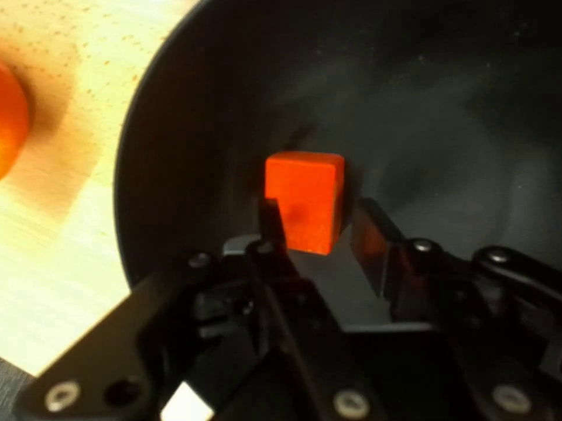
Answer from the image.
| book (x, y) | no book in view |
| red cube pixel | column 309, row 190 |
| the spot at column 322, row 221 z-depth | 170 mm |
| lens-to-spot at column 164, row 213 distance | 161 mm |
